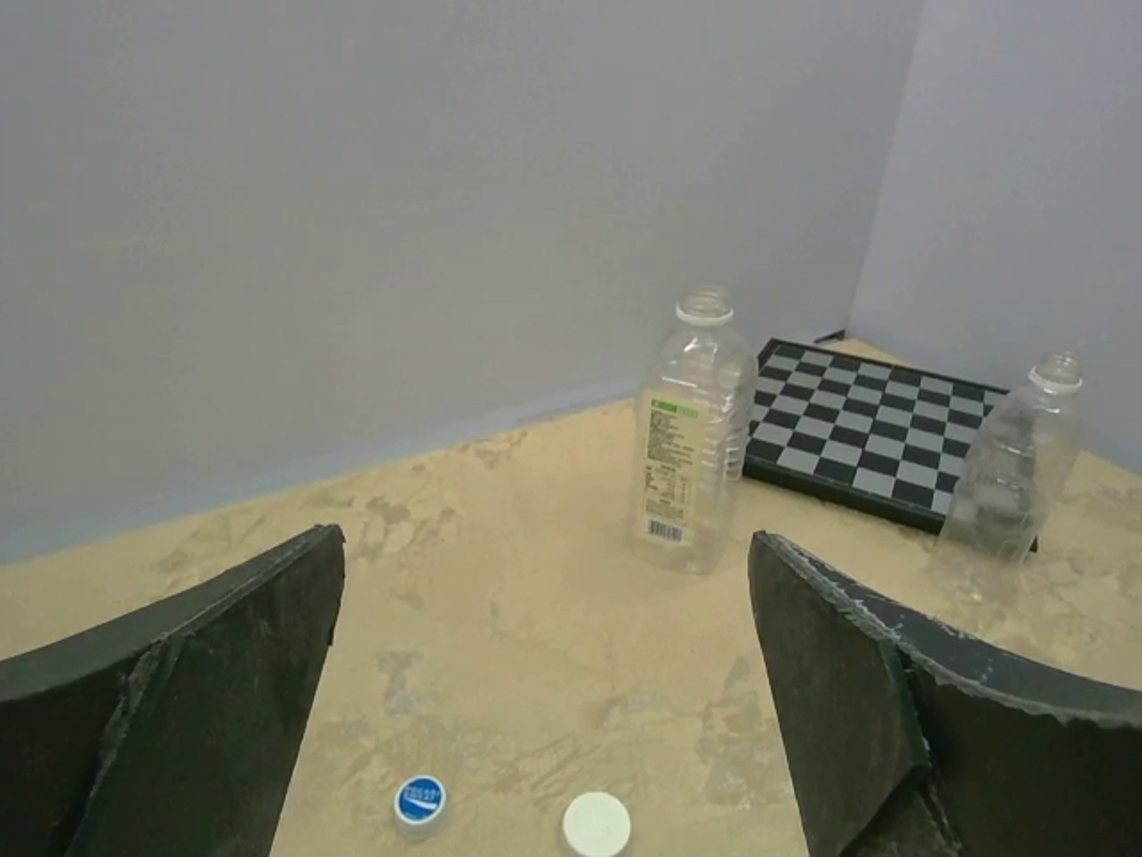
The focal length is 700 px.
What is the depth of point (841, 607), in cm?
10.2
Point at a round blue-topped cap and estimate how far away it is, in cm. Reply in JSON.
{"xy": [418, 804], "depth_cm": 39.2}
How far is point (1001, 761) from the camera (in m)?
0.062
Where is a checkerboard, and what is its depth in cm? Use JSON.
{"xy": [869, 436], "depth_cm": 73.0}
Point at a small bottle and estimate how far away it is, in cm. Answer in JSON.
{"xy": [696, 402], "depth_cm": 49.6}
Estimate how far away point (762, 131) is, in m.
0.788
